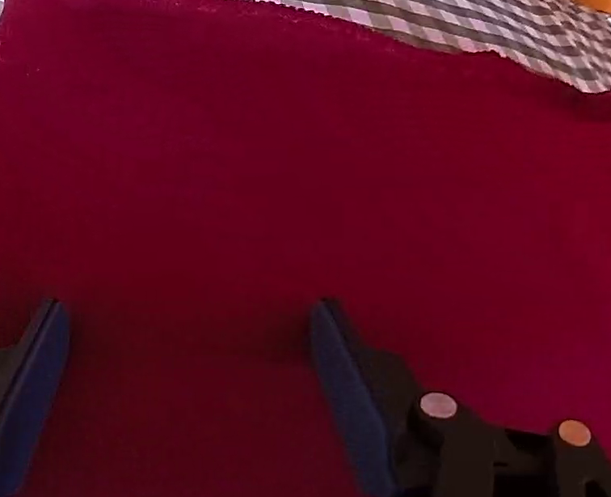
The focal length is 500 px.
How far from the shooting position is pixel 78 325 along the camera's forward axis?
12.8cm

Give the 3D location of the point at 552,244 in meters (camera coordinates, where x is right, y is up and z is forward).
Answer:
(0.116, -0.002, 0.210)

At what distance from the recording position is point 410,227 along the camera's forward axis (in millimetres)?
186

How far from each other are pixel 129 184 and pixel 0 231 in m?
0.046

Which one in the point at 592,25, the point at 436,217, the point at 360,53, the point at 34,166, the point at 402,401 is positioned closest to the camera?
the point at 402,401

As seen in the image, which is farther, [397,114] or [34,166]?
[397,114]

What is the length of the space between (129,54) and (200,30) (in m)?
0.036

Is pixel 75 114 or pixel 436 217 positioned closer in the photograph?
pixel 75 114

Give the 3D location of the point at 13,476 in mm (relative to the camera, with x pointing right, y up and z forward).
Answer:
(-47, -42, 69)

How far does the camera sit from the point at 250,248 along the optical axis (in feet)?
0.521

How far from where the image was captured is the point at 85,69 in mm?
172

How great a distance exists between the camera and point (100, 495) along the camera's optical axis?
10.9 centimetres

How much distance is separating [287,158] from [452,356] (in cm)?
9.4

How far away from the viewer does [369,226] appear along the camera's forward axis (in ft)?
0.588

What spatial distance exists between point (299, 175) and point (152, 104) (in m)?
0.062

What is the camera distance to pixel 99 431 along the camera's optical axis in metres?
0.116

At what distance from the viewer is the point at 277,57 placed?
20.6 cm
